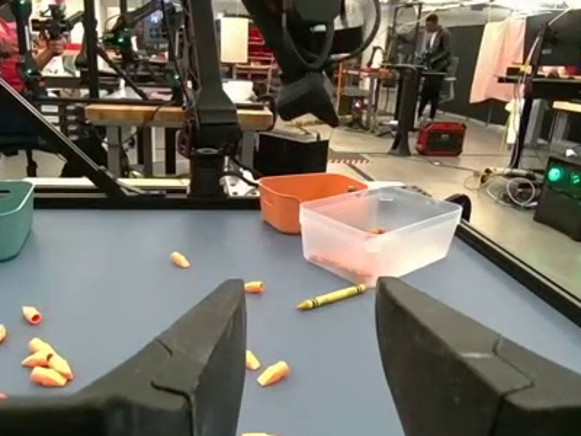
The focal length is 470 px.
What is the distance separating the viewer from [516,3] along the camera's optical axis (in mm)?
4261

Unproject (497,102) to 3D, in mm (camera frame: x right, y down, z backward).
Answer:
(1992, -1115, -4691)

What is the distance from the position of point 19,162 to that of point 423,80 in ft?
12.094

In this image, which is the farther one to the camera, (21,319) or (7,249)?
(7,249)

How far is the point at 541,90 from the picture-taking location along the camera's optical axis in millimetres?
3483

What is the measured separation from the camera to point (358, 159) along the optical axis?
4491 millimetres

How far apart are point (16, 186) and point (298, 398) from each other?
50.8 cm

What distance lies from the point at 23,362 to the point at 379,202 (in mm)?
497

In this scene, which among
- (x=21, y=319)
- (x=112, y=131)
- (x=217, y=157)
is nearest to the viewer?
(x=21, y=319)

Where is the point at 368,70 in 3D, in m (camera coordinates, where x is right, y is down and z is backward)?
(0.760, -1.459, -4.751)

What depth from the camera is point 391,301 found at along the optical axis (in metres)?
0.095

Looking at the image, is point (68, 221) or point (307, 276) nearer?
point (307, 276)

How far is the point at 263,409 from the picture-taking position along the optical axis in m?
0.334

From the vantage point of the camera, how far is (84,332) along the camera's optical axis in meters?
0.406

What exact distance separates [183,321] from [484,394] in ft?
0.156

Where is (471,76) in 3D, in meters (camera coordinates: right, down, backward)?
(1.756, -1.381, -4.728)

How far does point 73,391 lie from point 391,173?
3.877 meters

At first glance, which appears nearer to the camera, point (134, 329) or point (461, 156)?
point (134, 329)

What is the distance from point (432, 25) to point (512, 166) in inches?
59.86

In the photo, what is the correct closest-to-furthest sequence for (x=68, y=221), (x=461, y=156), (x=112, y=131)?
(x=68, y=221) < (x=112, y=131) < (x=461, y=156)

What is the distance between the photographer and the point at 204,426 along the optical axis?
70 mm

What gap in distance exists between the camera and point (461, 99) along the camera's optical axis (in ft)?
15.832

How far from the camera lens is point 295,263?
0.577 metres
